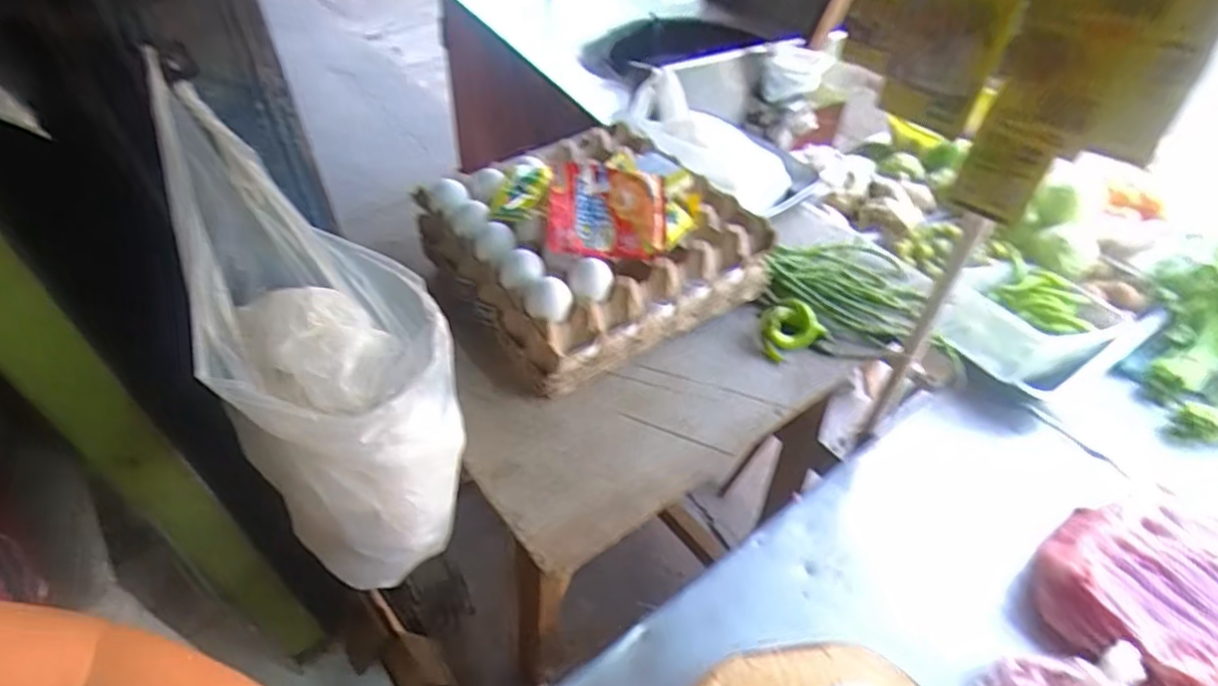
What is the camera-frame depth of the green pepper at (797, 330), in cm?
73.6
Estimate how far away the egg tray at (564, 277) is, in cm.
73.7
